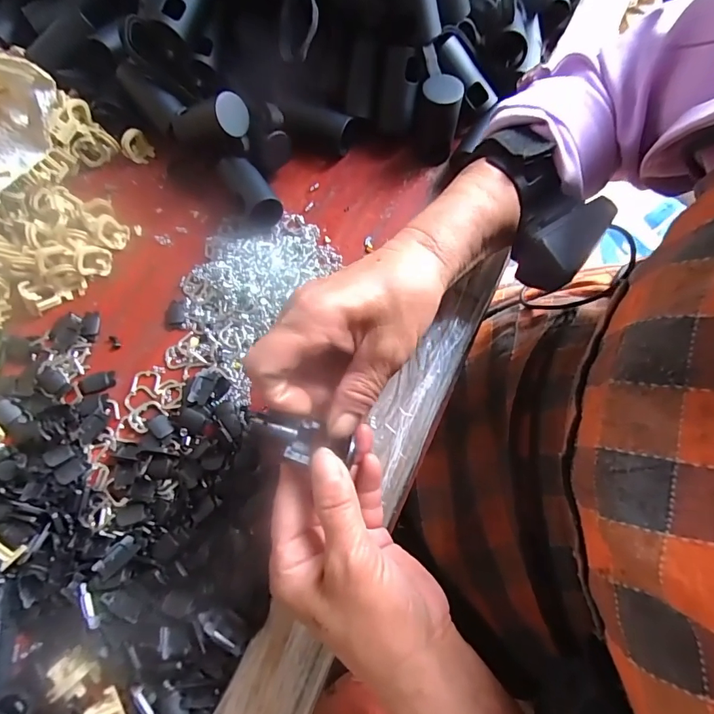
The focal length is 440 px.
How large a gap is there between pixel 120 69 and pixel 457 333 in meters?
0.35

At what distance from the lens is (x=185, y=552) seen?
257 mm

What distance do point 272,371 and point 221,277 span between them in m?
0.16

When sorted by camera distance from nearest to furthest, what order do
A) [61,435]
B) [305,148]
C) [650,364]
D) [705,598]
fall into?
1. [705,598]
2. [650,364]
3. [61,435]
4. [305,148]

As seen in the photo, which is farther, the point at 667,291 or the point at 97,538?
the point at 97,538

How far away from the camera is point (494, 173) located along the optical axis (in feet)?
0.78

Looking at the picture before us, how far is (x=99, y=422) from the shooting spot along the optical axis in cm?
29.6

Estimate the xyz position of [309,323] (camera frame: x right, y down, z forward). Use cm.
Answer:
(-2.2, -1.5, 19.9)

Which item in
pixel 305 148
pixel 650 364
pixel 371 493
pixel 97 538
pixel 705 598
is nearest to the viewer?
pixel 705 598

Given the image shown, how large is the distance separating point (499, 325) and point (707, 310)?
223 millimetres

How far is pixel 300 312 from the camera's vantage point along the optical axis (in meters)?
0.20

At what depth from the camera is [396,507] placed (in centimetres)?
26.3

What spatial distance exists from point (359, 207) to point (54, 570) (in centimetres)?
32.4

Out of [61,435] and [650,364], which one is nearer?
[650,364]

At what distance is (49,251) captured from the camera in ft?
1.07

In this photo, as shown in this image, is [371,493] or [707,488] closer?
[707,488]

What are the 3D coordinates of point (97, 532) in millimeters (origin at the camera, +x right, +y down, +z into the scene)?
(-155, 105, 261)

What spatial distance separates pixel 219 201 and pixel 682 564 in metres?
0.36

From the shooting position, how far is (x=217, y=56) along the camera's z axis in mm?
353

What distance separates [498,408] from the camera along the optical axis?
307 millimetres

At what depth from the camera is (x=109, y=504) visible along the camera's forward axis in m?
0.27

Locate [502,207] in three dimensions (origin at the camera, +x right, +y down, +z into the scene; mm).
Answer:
(78, -81, 237)

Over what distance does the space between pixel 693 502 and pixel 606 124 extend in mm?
209
